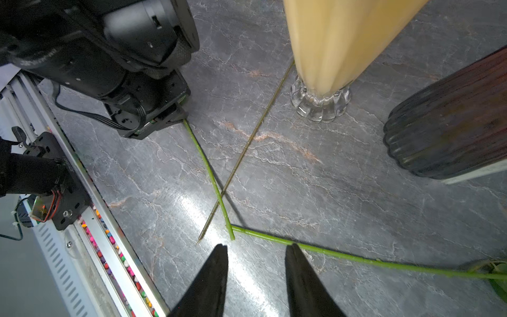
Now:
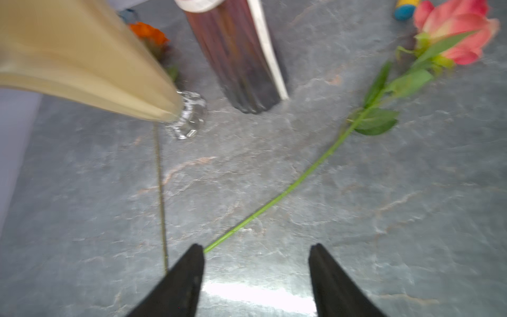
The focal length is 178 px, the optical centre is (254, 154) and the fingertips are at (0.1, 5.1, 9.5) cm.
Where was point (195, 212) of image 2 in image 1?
[268, 192]
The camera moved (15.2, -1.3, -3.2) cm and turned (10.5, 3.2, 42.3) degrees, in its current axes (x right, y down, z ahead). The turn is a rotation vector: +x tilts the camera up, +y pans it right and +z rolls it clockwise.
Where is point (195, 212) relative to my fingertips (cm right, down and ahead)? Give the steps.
Same point in image 1: (268, 192)
Lens distortion: small
Without the rotation = (268, 192) rotated by (-10.5, -3.2, -42.3) degrees = (294, 207)
Parallax in x = 294 − 195 = 99 px
Pixels from centre = 294 − 254 = 40 px
Depth = (focal length × move right − pixels from centre × move ahead) / parallax = (178 × 15.2 − 40 × (-3.2)) / 99 = (2705.6 − (-128)) / 99 = 2833.6 / 99 = 28.6 cm
Right of the camera ≈ -9.6 cm
Down from the camera ≈ 8.8 cm
Offset = (right, down, depth) − fingertips = (-9.6, 8.8, 28.6) − (0.1, 5.1, 9.5) = (-9.7, 3.7, 19.1) cm
Between the fingers? no
